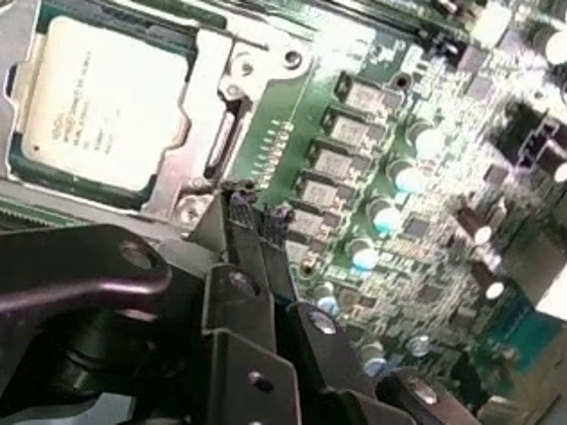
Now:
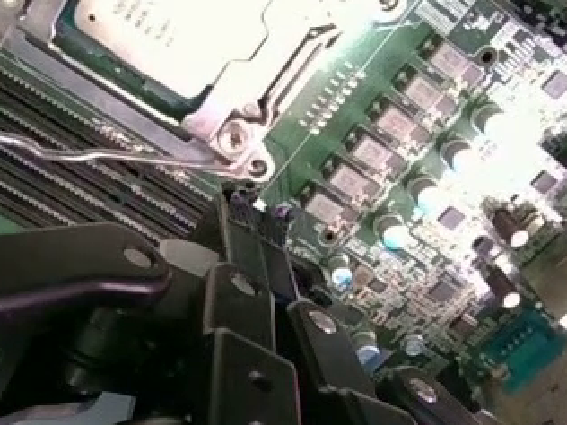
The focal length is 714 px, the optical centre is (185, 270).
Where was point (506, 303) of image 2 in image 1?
[490, 294]
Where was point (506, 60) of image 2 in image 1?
[421, 79]
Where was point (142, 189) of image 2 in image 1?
hidden
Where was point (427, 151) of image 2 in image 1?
[374, 176]
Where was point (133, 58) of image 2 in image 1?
[81, 170]
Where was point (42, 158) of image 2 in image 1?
hidden
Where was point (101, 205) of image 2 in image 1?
hidden
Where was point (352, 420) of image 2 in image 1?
on the gripper
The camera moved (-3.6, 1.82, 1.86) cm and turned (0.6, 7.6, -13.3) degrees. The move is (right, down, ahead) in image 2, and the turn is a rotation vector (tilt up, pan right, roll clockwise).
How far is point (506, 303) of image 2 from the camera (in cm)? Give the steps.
Same point in image 1: (490, 294)
Lens distortion: small
With the camera's turn undone = (490, 294) rotated by (-0.6, -7.6, 13.3) degrees = (371, 356)
Parallax in x = 371 - 506 = -135 px
Pixels from centre = 371 - 185 = 186 px
Depth = (focal length * move right - pixels from centre * move ahead) / parallax = (714 * (-3.6) - 186 * 1.86) / (-135) = (-2570.4 - 345.96) / (-135) = -2916.36 / (-135) = 21.6 cm
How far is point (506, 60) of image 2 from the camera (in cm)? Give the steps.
Same point in image 1: (421, 79)
Lens distortion: small
With the camera's turn undone = (421, 79) rotated by (-0.6, -7.6, 13.3) degrees = (355, 140)
Parallax in x = 355 - 506 = -151 px
Pixels from centre = 355 - 185 = 170 px
Depth = (focal length * move right - pixels from centre * move ahead) / parallax = (714 * (-3.6) - 170 * 1.86) / (-151) = (-2570.4 - 316.2) / (-151) = -2886.6 / (-151) = 19.1 cm
